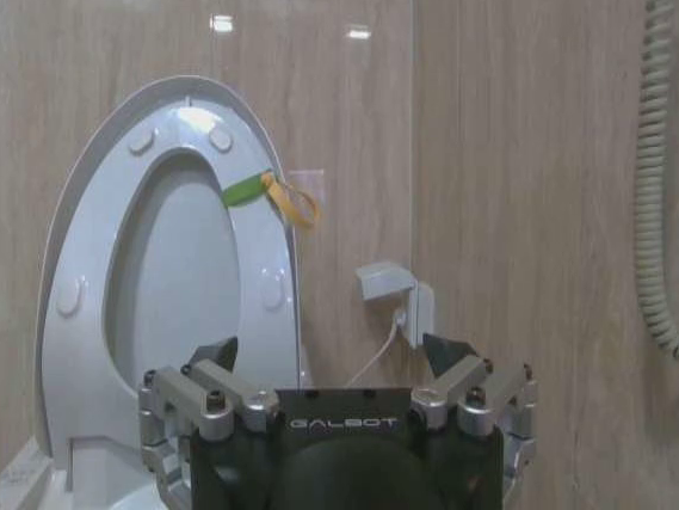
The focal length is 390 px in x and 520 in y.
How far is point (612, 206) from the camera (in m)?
0.382
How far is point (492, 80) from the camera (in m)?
0.598
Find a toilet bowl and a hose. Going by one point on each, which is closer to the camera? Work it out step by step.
Toilet bowl: pixel (159, 271), depth: about 63.3 cm
Hose: pixel (676, 339), depth: about 29.2 cm
Comparison: 29.2 < 63.3
Closer: hose
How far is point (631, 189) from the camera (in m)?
0.362
